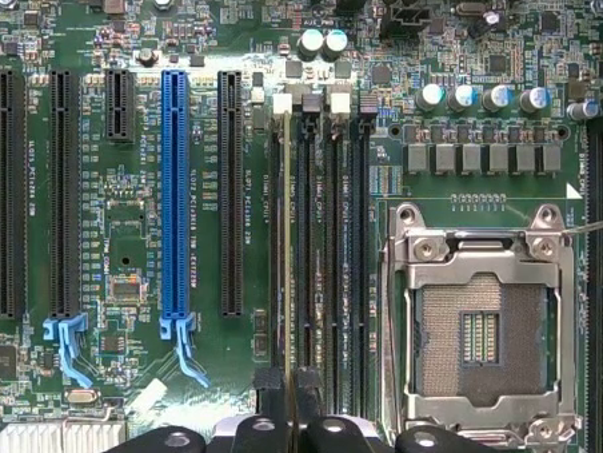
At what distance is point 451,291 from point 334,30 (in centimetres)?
10.8

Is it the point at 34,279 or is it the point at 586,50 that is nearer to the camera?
the point at 34,279

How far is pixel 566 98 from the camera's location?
21.1 centimetres

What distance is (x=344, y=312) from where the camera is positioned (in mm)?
202

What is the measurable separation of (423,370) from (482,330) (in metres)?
0.03

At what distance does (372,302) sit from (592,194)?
0.317ft

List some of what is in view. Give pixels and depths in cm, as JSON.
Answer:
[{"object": "motherboard", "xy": [118, 279], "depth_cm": 19.4}, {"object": "CPU socket", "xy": [483, 329], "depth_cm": 20.9}]

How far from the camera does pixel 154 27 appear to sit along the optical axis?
19.2 centimetres

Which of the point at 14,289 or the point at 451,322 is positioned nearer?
the point at 14,289

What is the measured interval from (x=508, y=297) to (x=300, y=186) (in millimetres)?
91

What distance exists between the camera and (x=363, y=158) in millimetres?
199

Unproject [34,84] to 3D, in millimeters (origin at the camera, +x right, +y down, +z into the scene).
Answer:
(-100, -53, 188)

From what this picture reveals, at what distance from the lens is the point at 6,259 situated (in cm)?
18.3

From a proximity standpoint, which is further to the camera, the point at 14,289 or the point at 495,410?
the point at 495,410

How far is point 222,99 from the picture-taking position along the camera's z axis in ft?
0.62

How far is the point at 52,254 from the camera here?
0.19 metres

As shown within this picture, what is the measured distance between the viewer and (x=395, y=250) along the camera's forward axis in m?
0.20

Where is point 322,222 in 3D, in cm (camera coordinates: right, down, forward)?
(0.8, -0.2, 20.1)
